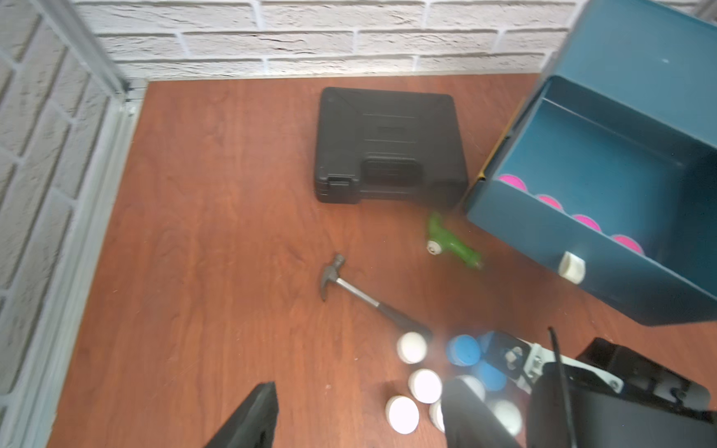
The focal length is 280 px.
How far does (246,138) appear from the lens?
19.97 inches

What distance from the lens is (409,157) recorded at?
1.374 ft

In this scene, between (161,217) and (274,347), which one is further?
(161,217)

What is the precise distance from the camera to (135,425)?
0.317m

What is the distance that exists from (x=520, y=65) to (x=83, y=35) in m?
0.859

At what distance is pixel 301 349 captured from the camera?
0.360 meters

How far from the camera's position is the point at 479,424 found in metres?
0.068

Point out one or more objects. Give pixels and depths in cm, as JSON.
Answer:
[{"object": "green toy drill", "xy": [448, 245], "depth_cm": 41.2}, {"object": "hammer", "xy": [357, 291], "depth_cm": 38.5}, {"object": "black case", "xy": [389, 145], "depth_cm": 42.6}]

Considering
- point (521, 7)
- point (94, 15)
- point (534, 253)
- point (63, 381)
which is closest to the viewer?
point (534, 253)

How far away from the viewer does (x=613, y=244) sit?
20.2 centimetres

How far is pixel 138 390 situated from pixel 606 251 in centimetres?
50.2

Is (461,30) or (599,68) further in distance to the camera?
(461,30)

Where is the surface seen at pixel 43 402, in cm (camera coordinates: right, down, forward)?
(-38.9, 20.6, 33.8)

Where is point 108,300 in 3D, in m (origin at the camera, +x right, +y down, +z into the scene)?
(-0.341, 0.097, 0.379)

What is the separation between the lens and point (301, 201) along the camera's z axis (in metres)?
0.455

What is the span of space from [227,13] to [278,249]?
0.412 m

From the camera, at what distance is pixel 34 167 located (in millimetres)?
406

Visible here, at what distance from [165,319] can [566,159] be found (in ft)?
1.716
